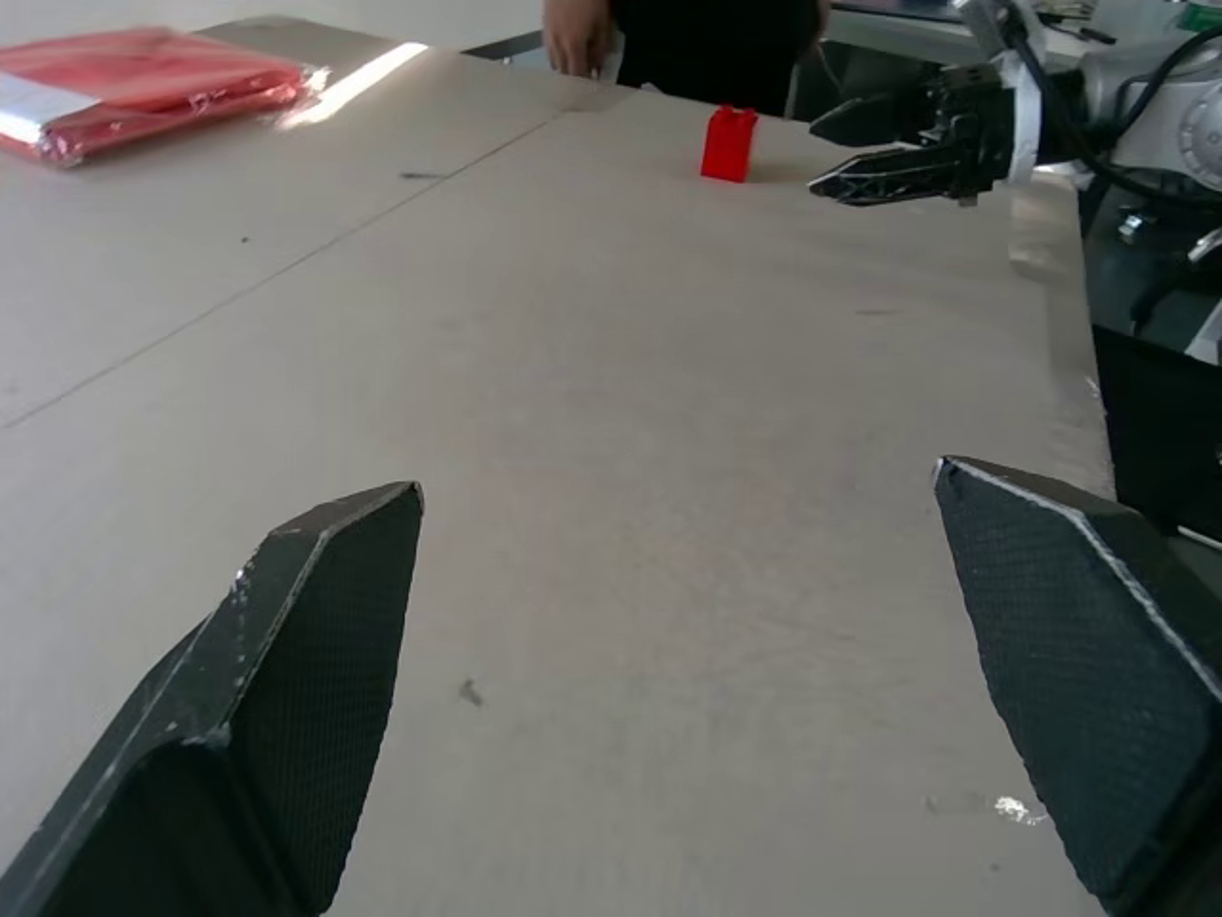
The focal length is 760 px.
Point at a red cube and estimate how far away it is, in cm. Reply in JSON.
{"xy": [728, 144], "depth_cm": 51.1}
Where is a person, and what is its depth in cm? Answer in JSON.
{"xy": [688, 39], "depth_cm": 86.4}
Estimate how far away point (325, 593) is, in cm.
7.3
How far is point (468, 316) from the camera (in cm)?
36.9
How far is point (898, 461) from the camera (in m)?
0.299
